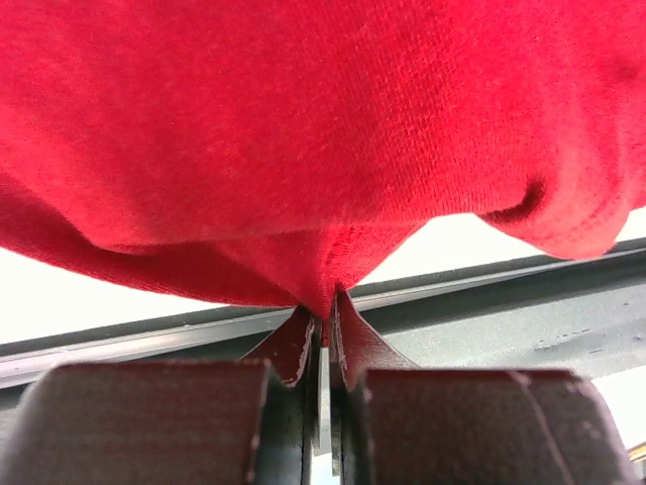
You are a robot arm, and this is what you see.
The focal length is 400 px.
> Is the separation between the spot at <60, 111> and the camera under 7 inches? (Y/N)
Y.
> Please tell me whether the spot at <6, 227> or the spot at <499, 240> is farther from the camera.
The spot at <499, 240>.
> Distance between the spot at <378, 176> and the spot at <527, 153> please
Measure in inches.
Approx. 1.5 inches.
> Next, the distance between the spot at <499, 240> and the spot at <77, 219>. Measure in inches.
Approx. 5.1 inches.
